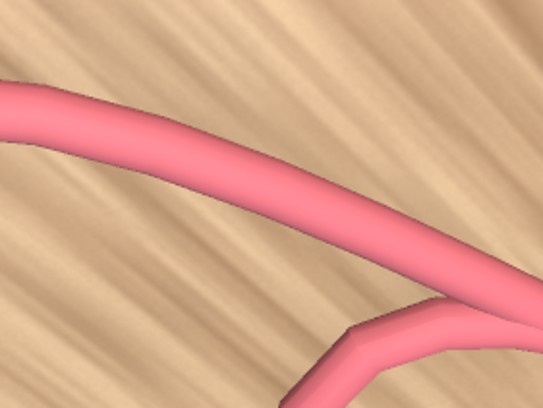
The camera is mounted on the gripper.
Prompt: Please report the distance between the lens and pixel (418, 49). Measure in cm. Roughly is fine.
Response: The z-distance from the camera to pixel (418, 49) is 12 cm.

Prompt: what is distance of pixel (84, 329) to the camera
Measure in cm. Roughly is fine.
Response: The estimated depth of pixel (84, 329) from the camera is 13 cm.

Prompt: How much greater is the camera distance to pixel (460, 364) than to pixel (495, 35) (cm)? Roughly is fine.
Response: Pixel (460, 364) sits deeper in the scene than pixel (495, 35), by 2 cm.

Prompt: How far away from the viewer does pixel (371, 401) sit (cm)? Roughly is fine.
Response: Seen from the camera, pixel (371, 401) lies at a depth of 15 cm.

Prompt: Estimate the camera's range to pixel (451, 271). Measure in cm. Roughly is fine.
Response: Measured from the camera, pixel (451, 271) is 13 cm away.

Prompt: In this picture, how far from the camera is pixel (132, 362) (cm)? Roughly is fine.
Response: The distance from the camera to pixel (132, 362) is 14 cm.

